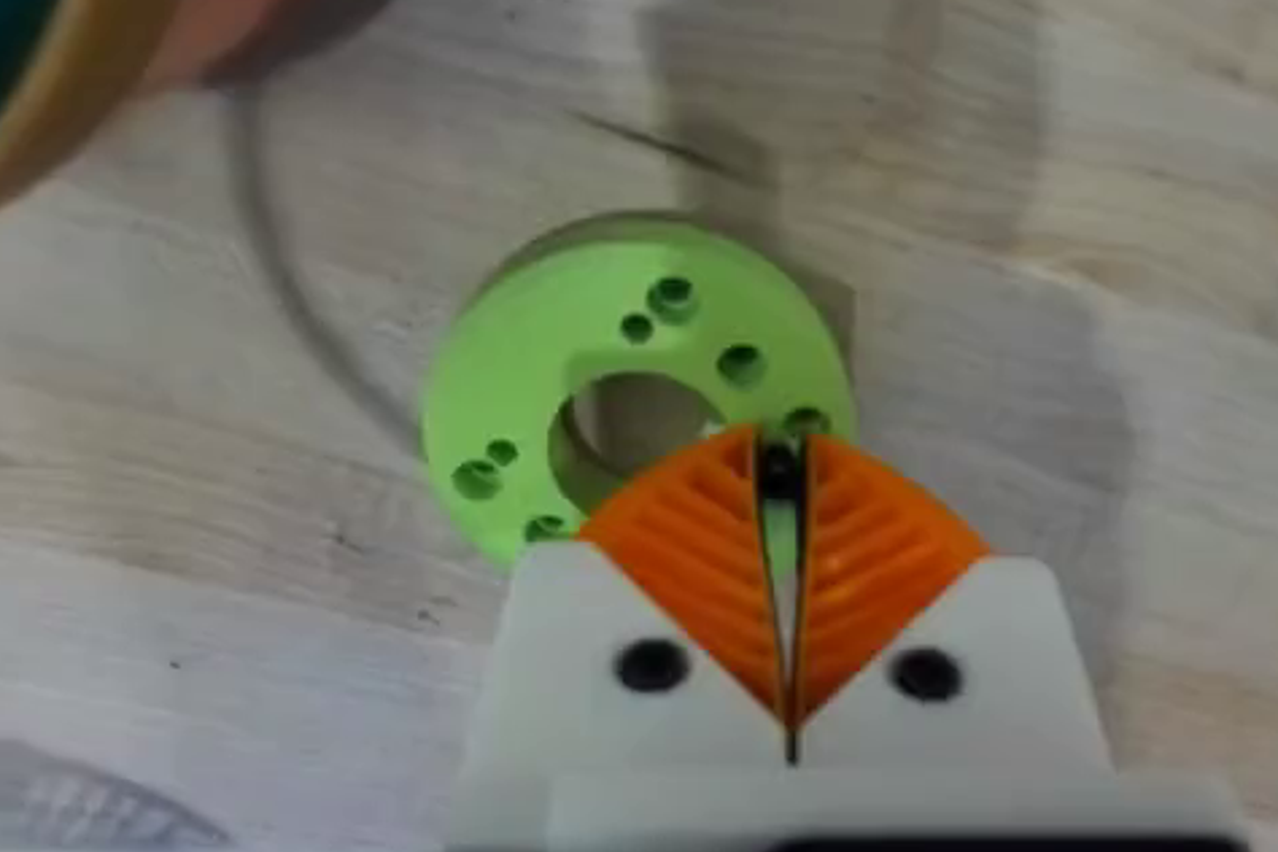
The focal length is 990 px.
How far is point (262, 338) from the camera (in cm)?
20.8
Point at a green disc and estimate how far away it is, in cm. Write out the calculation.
Location: (634, 297)
Opposite edges: (425, 437), (805, 298)
Size in pixels = √((805 − 425)² + (437 − 298)²) = 405 px
True size ≈ 8.1 cm
Depth = focal length × true size ÷ size in pixels = 990 × 8.1 ÷ 405 = 19.8 cm
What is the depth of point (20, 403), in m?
0.213
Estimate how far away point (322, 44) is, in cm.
18.1
